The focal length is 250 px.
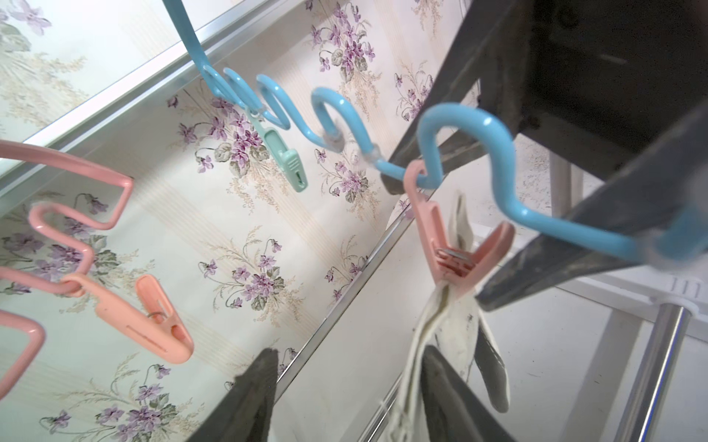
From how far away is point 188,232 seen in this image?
0.325m

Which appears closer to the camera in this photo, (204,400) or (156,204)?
(156,204)

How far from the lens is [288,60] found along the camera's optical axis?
1.180ft

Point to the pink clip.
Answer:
(431, 230)

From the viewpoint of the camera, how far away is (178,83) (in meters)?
0.252

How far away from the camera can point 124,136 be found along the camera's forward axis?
0.890ft

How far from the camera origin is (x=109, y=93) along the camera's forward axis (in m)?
0.223

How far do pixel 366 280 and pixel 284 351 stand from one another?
0.179 m

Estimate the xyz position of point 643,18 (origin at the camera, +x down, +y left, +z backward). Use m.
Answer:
(-0.050, -0.079, -0.066)

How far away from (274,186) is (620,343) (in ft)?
1.418

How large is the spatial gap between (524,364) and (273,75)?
0.454m

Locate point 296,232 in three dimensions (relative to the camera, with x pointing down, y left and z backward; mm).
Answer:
(23, 89, -416)

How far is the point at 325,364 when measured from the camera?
37.8 centimetres

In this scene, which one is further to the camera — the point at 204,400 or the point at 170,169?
the point at 204,400

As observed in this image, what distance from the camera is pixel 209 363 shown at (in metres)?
0.361

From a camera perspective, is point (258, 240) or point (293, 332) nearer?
point (258, 240)

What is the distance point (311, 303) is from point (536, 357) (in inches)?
12.70

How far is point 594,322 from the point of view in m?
0.256
